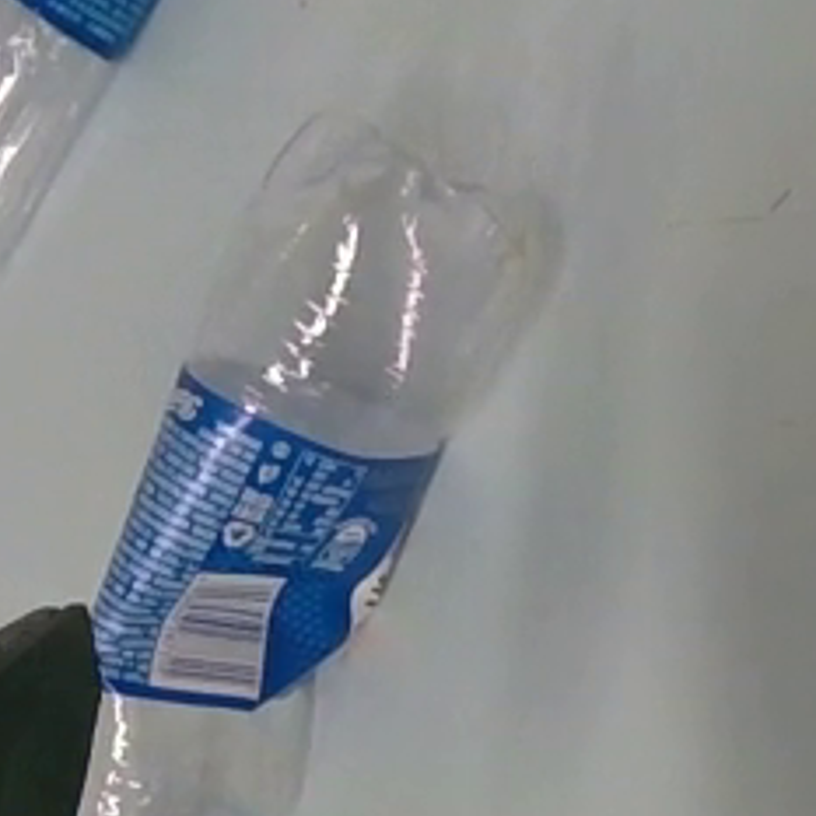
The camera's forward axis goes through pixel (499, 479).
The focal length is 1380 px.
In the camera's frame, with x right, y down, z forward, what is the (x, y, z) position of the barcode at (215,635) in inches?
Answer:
(-2.6, 1.5, 12.7)
